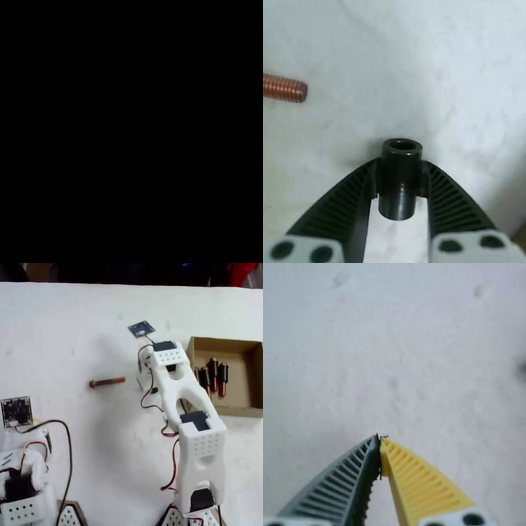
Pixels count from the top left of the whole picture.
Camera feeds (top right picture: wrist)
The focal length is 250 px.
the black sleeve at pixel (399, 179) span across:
2.1 cm
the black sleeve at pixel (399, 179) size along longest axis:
4.2 cm
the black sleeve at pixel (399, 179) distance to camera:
11.8 cm
